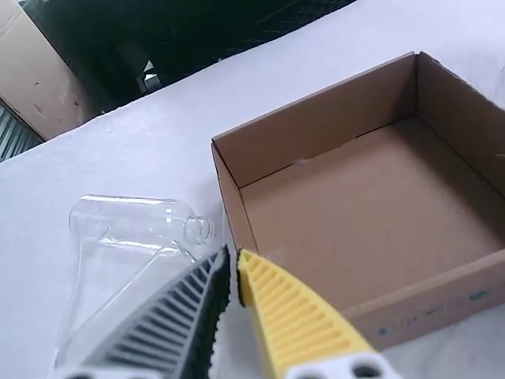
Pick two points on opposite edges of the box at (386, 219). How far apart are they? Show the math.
Real size: about 15.6 cm
Opposite edges: (331, 86), (433, 330)
Apparent size = sqrt((433 - 331)^2 + (330 - 86)^2) = 264 px
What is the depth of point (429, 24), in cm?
35.8
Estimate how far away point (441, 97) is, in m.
0.227
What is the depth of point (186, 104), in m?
0.387
